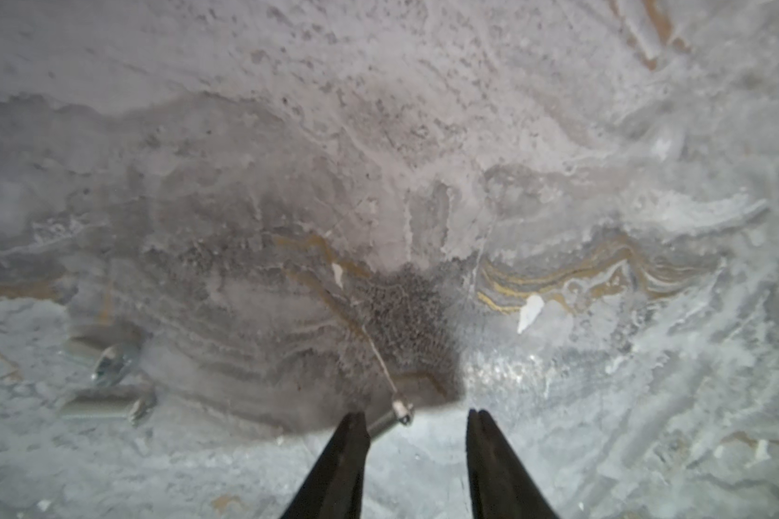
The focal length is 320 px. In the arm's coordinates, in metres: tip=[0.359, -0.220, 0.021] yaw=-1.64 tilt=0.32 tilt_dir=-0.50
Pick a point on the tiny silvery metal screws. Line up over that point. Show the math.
Tiny silvery metal screws: pixel (404, 416)
Going straight down, the gripper lands at: (413, 406)
Error right in the picture ≈ -0.003 m
Error up in the picture ≈ -0.003 m
Picture right, in the arm's axes = (cos(yaw), sin(yaw)) = (cos(-1.64), sin(-1.64)) = (-0.069, -0.998)
Picture up, in the arm's axes = (-sin(yaw), cos(yaw)) = (0.998, -0.069)
Move = error right * picture right + error up * picture up = -0.003 * (-0.069, -0.998) + (-0.003) * (0.998, -0.069) = (-0.003, 0.003) m
Goal = tip + move = (0.359, -0.220) + (-0.003, 0.003) = (0.356, -0.217) m
Distance to move = sqrt((-0.003)^2 + 0.003^2) = 0.004 m
Already lined up (within 0.02 m)? 0.004 < 0.02, so yes
